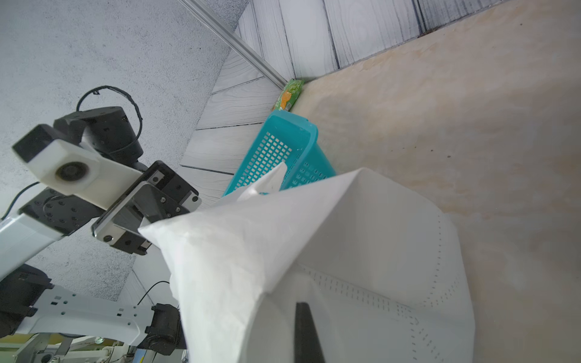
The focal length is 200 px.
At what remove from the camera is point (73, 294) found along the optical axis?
0.390m

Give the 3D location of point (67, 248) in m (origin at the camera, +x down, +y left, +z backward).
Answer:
(0.173, 0.734, -0.675)

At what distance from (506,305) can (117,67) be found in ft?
2.957

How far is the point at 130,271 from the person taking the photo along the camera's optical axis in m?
0.812

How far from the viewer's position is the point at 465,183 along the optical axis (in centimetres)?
21.3

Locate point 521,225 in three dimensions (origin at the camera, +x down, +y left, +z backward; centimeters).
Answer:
(2.5, -19.7, -17.1)

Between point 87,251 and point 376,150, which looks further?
point 87,251

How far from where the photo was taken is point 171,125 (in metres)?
0.707

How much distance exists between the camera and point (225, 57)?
724mm

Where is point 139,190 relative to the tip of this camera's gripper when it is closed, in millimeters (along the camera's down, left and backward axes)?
(-53, 151, -111)

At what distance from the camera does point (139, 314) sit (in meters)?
0.445

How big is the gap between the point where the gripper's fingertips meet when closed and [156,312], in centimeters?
52.9

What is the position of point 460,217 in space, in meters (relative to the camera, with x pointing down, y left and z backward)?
(0.024, -0.175, -0.205)

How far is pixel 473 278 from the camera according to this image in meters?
0.182

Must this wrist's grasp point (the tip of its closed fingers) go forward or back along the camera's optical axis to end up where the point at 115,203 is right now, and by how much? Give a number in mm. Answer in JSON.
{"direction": "forward", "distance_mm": 114}

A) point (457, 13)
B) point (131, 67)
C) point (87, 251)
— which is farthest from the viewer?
point (87, 251)

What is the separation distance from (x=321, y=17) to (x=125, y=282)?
1.078 metres

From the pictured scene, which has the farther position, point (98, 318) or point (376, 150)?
point (98, 318)

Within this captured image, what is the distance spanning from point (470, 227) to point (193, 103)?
31.39 inches

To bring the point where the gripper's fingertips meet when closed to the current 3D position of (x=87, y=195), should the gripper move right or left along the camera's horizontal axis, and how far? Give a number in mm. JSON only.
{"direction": "left", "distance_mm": 191}

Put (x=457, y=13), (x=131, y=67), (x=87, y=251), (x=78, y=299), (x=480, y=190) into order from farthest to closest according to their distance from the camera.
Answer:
(x=87, y=251) > (x=131, y=67) > (x=78, y=299) > (x=457, y=13) > (x=480, y=190)

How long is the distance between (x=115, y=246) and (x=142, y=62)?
2.078 feet

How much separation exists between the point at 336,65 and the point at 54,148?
1.799 feet

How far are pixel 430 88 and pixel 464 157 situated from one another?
12.1 centimetres

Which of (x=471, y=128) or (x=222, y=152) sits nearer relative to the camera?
(x=471, y=128)

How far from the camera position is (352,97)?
0.424 m

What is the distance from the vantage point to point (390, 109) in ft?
1.084
